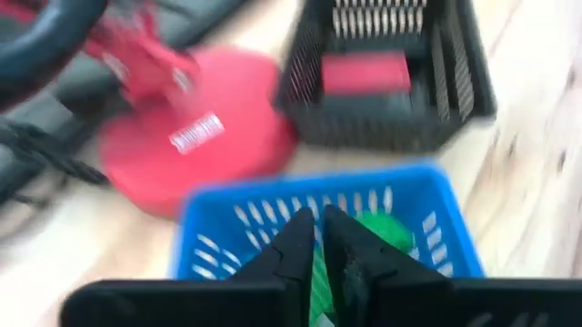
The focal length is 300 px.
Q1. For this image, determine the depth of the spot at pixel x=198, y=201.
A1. 130 millimeters

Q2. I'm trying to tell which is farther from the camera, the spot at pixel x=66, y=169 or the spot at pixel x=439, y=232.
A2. The spot at pixel x=66, y=169

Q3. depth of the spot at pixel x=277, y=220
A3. 140 millimeters

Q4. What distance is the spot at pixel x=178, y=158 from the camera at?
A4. 185 millimeters

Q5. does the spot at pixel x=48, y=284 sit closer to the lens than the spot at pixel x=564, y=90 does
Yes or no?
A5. Yes

